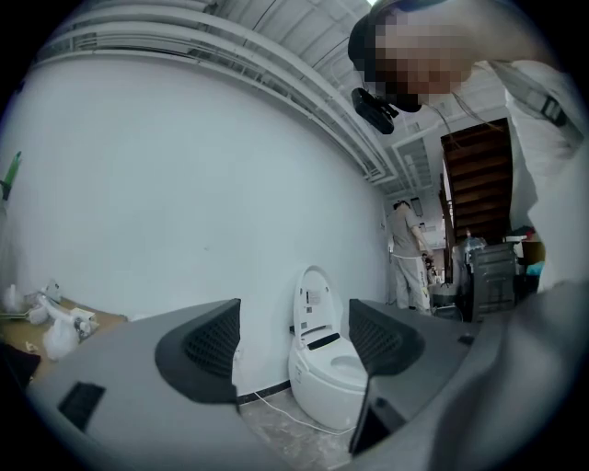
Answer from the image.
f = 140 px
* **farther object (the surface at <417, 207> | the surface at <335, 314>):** the surface at <417, 207>
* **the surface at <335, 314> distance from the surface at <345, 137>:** 2008 millimeters
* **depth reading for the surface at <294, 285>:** 935 millimeters
